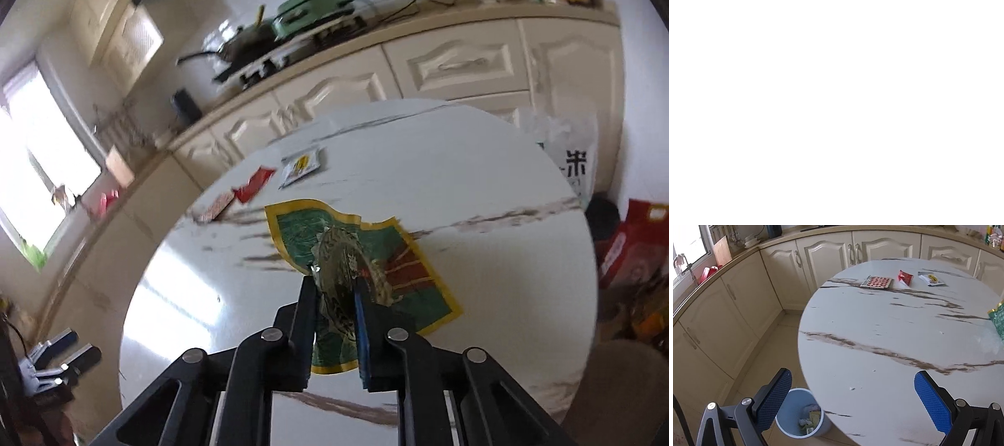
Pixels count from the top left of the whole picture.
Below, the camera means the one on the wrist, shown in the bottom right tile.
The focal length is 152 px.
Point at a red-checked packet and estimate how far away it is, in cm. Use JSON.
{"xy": [877, 282], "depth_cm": 35.8}
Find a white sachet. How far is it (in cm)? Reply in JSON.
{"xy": [931, 279], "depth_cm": 35.4}
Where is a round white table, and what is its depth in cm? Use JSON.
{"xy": [875, 333], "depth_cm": 24.4}
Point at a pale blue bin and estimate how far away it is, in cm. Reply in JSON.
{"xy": [798, 412], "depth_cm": 69.7}
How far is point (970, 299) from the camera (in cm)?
28.3
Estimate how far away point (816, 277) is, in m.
1.078
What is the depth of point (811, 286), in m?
1.153
